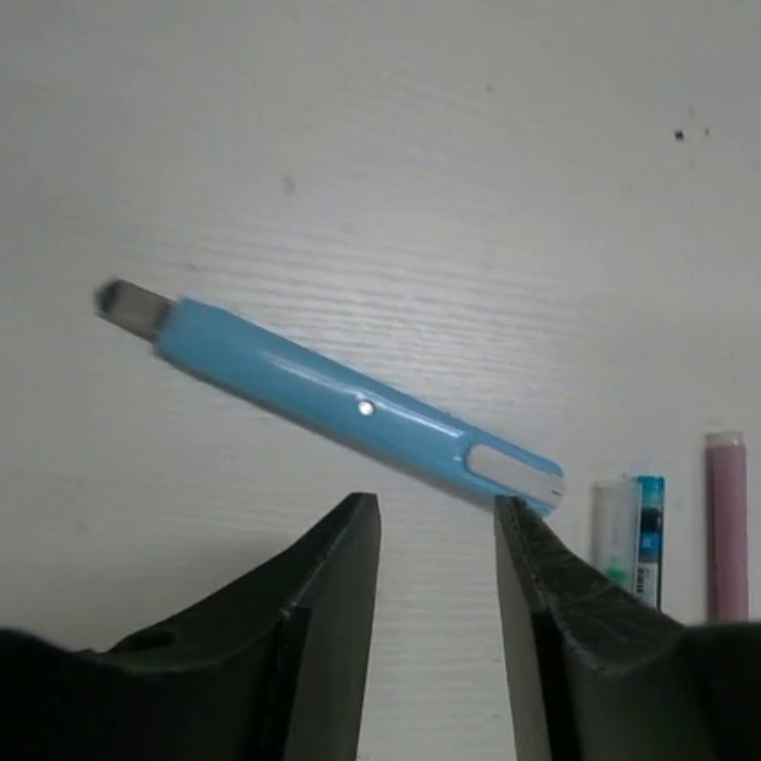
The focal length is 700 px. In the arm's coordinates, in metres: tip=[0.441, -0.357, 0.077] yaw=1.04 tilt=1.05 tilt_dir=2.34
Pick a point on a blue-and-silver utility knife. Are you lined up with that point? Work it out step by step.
Blue-and-silver utility knife: pixel (206, 341)
Where the gripper would land if lowered straight down: (359, 506)
Offset right in the picture ≈ -0.044 m
Offset up in the picture ≈ 0.044 m
Picture right, in the arm's axes = (cos(yaw), sin(yaw)) = (cos(1.04), sin(1.04)) = (0.506, 0.862)
Picture up, in the arm's axes = (-sin(yaw), cos(yaw)) = (-0.862, 0.506)
Move = offset right × picture right + offset up × picture up = -0.044 × (0.506, 0.862) + 0.044 × (-0.862, 0.506) = (-0.060, -0.016) m
Goal = tip + move = (0.441, -0.357) + (-0.060, -0.016) = (0.381, -0.373) m
Distance to move = √((-0.060)² + (-0.016)²) = 0.062 m
Lined up (within 0.02 m)? 0.062 ≥ 0.02, so no
